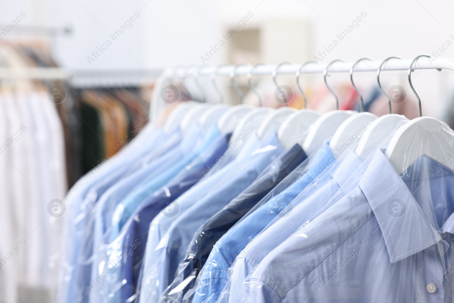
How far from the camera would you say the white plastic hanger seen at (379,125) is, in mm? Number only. 952
